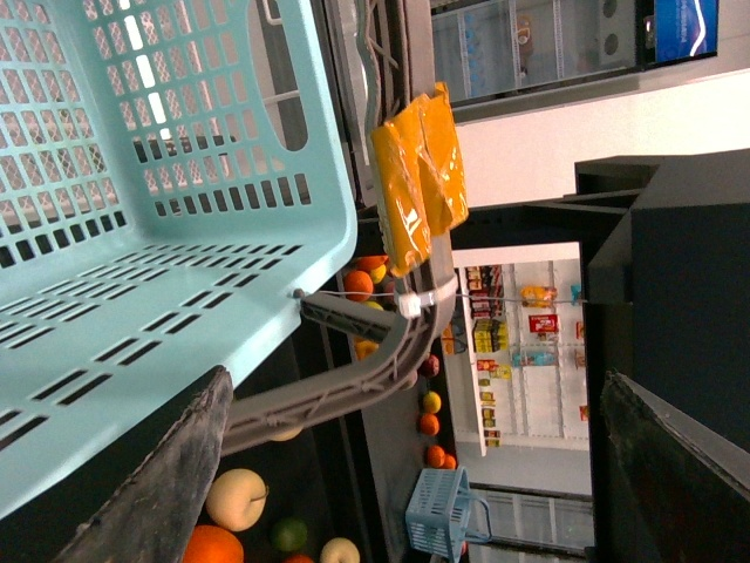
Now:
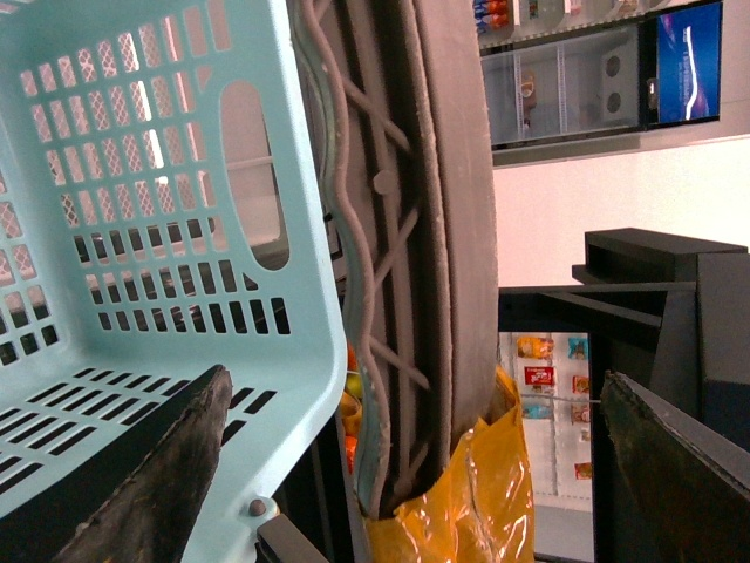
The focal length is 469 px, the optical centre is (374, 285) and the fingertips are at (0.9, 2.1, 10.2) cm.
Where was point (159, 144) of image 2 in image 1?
[199, 52]
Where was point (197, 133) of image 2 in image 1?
[229, 40]
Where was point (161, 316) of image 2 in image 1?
[206, 199]
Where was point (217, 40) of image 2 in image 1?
out of view
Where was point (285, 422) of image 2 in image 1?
[312, 257]
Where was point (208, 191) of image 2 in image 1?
[240, 89]
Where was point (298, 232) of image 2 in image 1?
[314, 118]
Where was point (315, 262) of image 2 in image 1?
[328, 140]
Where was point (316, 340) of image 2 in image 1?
[332, 206]
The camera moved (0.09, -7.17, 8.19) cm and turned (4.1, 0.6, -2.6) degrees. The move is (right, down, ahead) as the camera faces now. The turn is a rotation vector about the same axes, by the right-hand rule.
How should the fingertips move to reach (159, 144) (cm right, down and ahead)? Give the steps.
Same point in image 1: (199, 52)
Lens distortion: small
Corrected for the turn = (199, 52) rotated by (-4.1, -0.6, 2.6) degrees = (209, 84)
Disparity in y = 84 − 144 = -60 px
Pixels from centre = 84 − 285 = -201 px
Depth = (focal length × move down − pixels from centre × move ahead) ÷ disparity = (469 × (-7.17) − (-201) × 8.19) ÷ (-60) = (-3362.73 − (-1646.19)) ÷ (-60) = -1716.54 ÷ (-60) = 28.6 cm
Right of the camera = (x − centre x) × depth ÷ focal length = (159 − 374) × 28.6 ÷ 469 = -13.1 cm
Down from the camera = (y − centre y) × depth ÷ focal length = (144 − 285) × 28.6 ÷ 469 = -8.6 cm
From the fingertips = (right, down, depth) − fingertips = (-13.1, -8.6, 28.6) − (0.9, 2.1, 10.2) = (-14.0, -10.7, 18.4) cm
Would the fingertips close on that exact spot? no
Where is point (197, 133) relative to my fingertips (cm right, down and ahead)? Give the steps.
Same point in image 1: (229, 40)
Lens distortion: small
Corrected for the turn = (229, 40) rotated by (-4.1, -0.6, 2.6) degrees = (239, 74)
Disparity in y = 74 − 133 = -59 px
Pixels from centre = 74 − 285 = -211 px
Depth = (focal length × move down − pixels from centre × move ahead) ÷ disparity = (469 × (-7.17) − (-211) × 8.19) ÷ (-59) = (-3362.73 − (-1728.09)) ÷ (-59) = -1634.64 ÷ (-59) = 27.7 cm
Right of the camera ≈ -10.5 cm
Down from the camera ≈ -9.1 cm
From the fingertips = (right, down, depth) − fingertips = (-10.5, -9.1, 27.7) − (0.9, 2.1, 10.2) = (-11.4, -11.2, 17.5) cm
Would the fingertips close on that exact spot? no
